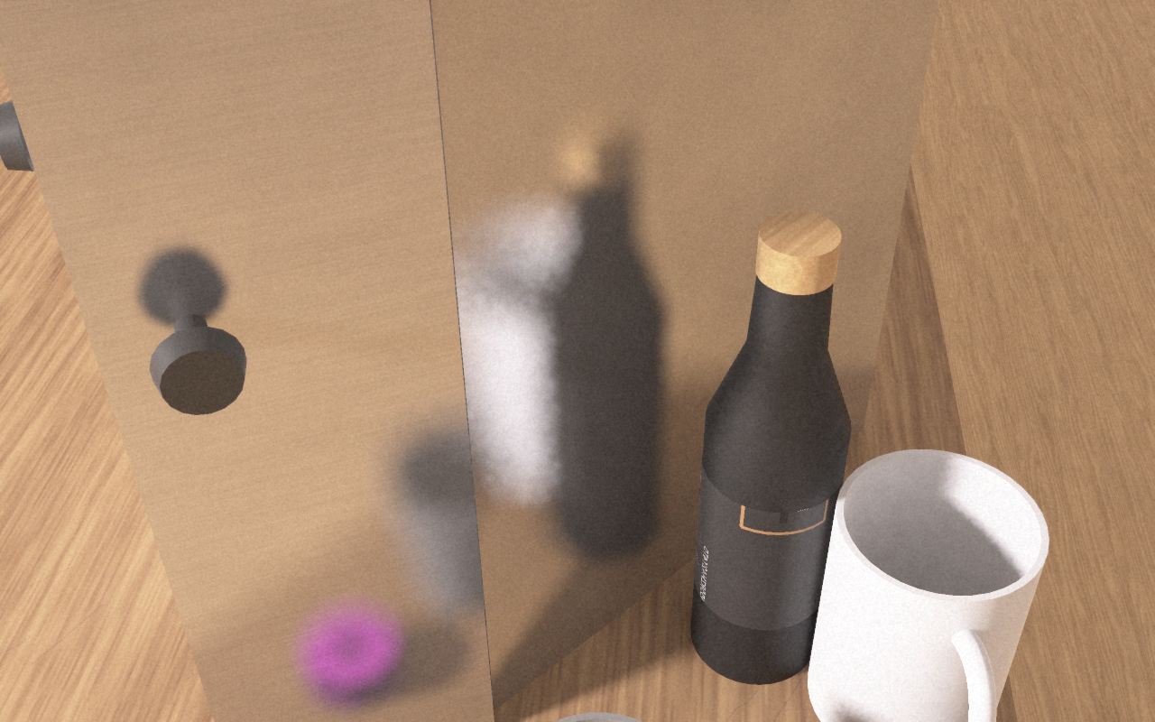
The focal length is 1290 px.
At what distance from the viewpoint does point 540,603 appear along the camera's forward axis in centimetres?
57.1

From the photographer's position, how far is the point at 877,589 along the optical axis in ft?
1.648

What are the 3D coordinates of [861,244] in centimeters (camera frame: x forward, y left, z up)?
(62.2, -13.7, 5.7)

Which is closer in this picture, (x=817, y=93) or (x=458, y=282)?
(x=458, y=282)

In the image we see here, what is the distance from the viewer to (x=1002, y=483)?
539mm

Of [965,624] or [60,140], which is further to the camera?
[965,624]

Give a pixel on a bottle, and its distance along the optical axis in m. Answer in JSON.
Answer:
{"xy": [772, 465], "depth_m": 0.507}

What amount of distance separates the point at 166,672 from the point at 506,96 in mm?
349

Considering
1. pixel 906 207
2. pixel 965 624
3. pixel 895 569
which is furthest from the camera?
pixel 906 207

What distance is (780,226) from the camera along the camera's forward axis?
47.5cm

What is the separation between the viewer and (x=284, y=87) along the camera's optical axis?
1.173ft

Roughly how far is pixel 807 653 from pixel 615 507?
0.379 feet

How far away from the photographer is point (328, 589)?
48.5cm

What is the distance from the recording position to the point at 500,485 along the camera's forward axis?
50.6 centimetres

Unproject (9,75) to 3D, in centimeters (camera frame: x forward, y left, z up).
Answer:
(33.0, 14.6, 7.3)

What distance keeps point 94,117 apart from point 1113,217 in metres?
1.923

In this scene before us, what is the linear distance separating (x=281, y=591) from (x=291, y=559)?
0.055ft

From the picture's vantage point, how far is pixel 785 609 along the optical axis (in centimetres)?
56.3
